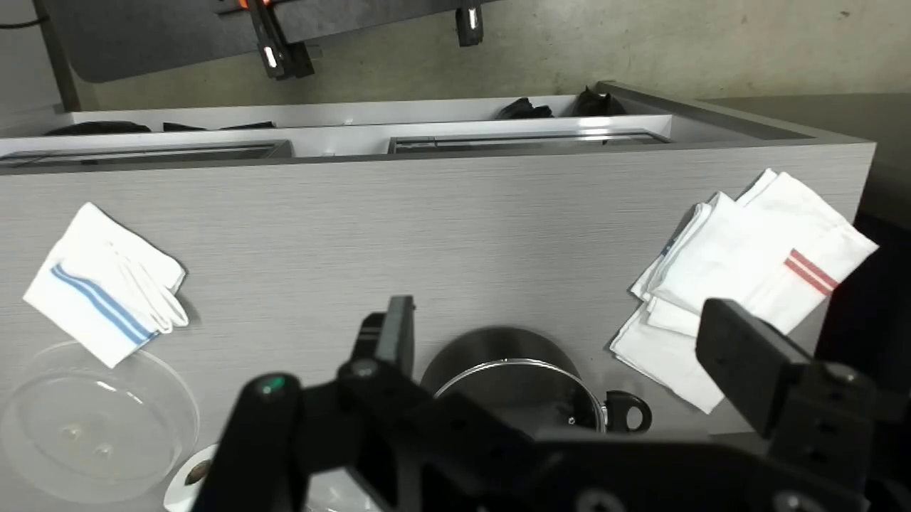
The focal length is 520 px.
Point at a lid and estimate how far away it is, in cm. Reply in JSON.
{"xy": [532, 395], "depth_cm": 66.8}
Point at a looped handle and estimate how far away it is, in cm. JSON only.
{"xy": [621, 400], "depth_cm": 68.2}
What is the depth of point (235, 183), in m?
0.647
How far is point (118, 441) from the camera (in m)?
0.760
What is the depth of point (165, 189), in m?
0.645
